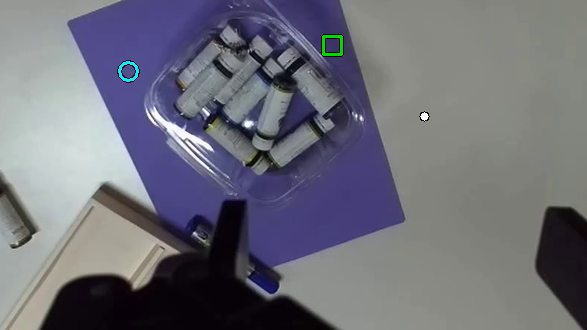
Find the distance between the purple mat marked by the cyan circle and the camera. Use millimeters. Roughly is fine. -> 556mm.
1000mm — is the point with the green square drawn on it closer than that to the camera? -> Yes.
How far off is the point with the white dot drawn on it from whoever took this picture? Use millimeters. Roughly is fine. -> 591mm.
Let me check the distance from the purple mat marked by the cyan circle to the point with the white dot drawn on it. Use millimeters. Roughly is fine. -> 315mm.
